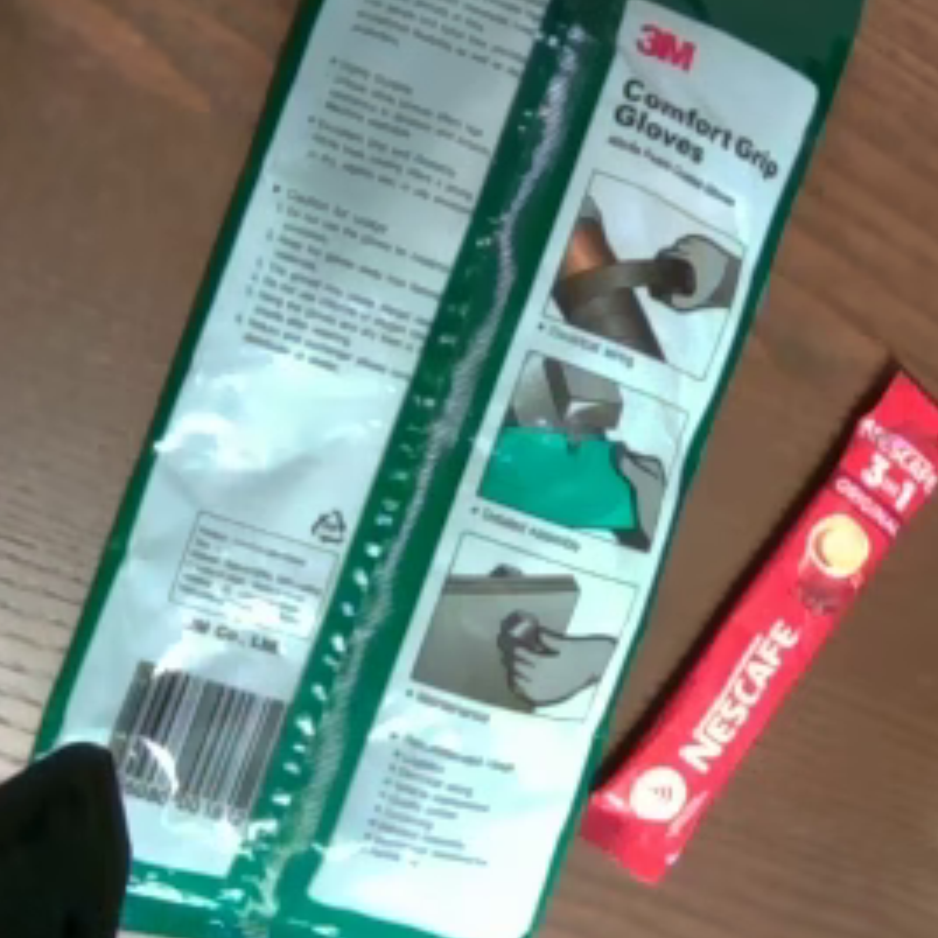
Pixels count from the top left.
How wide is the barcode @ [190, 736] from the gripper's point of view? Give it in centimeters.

3.6 cm

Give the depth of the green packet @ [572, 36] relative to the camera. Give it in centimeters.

28.3 cm

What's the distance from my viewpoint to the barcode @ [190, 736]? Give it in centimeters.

26.8 cm

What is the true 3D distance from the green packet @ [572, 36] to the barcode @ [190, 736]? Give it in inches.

7.6 in

